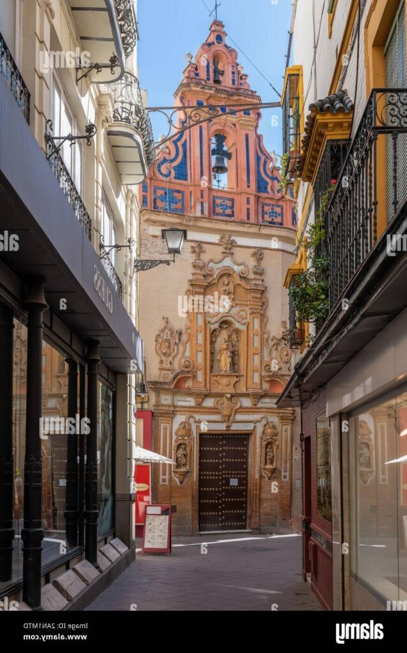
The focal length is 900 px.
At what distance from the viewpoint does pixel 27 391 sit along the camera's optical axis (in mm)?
9070

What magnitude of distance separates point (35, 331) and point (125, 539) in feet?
31.4

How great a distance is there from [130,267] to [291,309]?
14.9 ft

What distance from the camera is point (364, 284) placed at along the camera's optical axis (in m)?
6.15

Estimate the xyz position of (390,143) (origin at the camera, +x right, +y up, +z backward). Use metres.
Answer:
(1.80, 1.77, -8.69)

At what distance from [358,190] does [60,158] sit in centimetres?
398

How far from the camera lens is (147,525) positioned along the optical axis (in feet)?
67.1

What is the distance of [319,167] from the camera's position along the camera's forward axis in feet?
40.6

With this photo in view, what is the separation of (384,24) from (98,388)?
337 inches

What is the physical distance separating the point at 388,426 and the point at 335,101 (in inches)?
188

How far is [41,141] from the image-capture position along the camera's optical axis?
9.33 meters

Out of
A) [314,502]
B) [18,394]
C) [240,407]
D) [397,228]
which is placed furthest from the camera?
[240,407]

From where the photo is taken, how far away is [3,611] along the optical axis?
23.5 feet

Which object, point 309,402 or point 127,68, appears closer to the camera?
point 309,402

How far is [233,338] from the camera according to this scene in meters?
28.6

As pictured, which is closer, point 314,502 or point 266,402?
point 314,502

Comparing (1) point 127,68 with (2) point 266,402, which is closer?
(1) point 127,68

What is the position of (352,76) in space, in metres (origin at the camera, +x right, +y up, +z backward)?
(1.84, 3.09, -11.11)

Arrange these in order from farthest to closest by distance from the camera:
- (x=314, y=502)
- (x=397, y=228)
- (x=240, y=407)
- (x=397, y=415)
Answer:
(x=240, y=407), (x=314, y=502), (x=397, y=415), (x=397, y=228)

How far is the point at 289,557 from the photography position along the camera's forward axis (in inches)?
781

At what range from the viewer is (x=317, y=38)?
15.5m

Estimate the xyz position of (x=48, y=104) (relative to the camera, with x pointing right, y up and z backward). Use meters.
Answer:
(-1.69, 2.43, -9.83)

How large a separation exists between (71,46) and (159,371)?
1638cm
